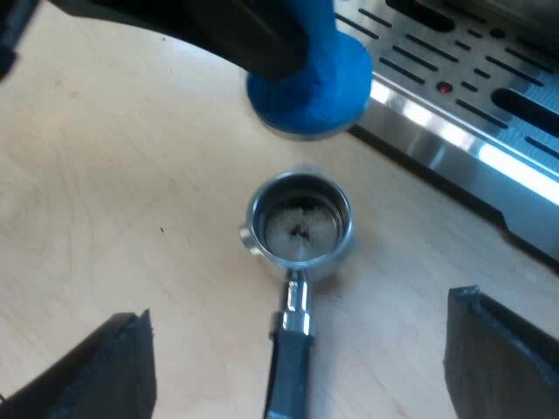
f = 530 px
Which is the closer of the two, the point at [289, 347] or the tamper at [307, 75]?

tamper at [307, 75]

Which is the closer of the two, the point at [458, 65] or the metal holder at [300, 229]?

metal holder at [300, 229]

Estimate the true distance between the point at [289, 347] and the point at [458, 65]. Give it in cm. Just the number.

22.1

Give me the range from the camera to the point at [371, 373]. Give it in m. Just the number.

0.314

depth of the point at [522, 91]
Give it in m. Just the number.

0.350

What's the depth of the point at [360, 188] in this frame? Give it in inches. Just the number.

15.1

